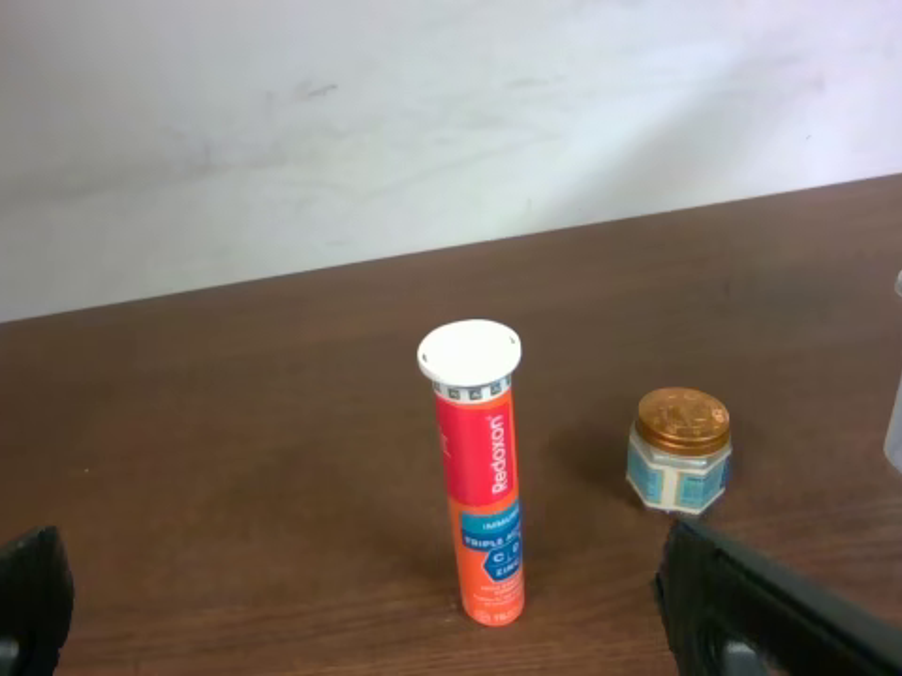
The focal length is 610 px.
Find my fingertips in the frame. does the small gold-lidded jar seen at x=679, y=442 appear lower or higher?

Higher

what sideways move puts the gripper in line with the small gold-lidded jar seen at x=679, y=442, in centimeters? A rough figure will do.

14 to the right

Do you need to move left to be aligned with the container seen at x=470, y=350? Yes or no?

No

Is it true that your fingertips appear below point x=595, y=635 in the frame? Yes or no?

No

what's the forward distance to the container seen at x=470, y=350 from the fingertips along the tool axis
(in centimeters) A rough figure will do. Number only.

11

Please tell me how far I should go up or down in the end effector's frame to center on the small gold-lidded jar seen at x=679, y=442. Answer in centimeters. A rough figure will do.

9 down

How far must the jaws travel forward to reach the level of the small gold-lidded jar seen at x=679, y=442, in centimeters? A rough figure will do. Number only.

15

